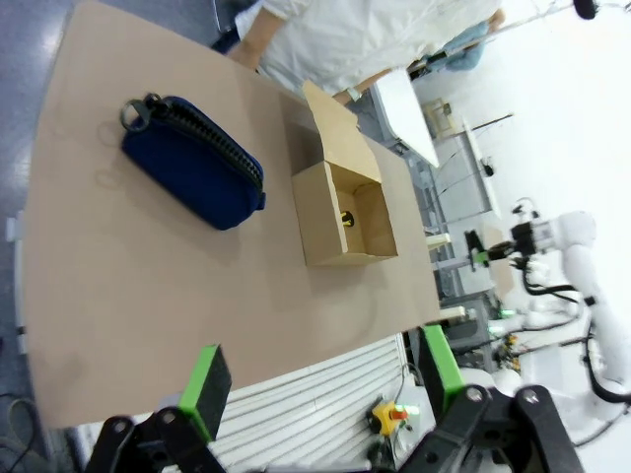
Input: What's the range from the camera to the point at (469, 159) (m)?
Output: 3.682
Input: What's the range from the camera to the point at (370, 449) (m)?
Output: 0.898
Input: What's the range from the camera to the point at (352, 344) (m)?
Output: 0.725
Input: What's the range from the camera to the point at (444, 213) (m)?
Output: 4.092
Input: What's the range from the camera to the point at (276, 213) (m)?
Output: 0.643
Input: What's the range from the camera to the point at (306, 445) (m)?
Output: 0.716
